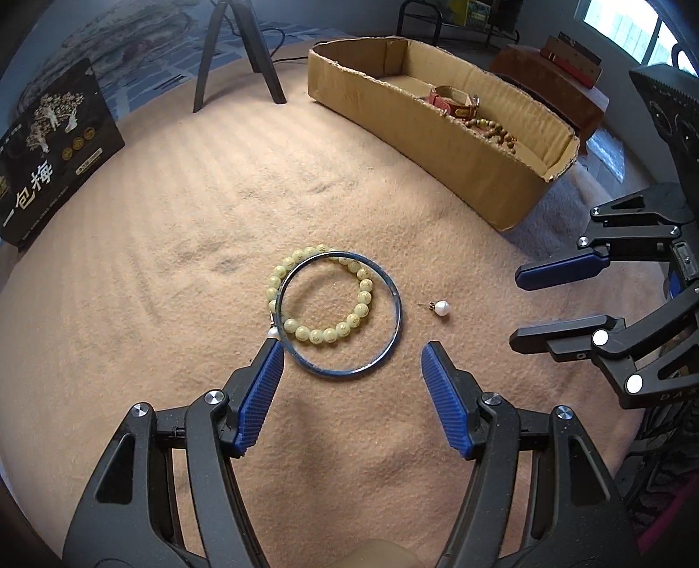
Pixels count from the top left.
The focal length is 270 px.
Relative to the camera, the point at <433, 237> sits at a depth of 18 cm.
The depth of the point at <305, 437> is 12 cm.
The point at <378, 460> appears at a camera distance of 11 cm.
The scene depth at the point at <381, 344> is 14 cm.
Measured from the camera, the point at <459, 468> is 11 cm away.
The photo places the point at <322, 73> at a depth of 20 cm.
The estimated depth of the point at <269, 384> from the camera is 10 cm.
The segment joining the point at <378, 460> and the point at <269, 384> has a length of 7 cm.
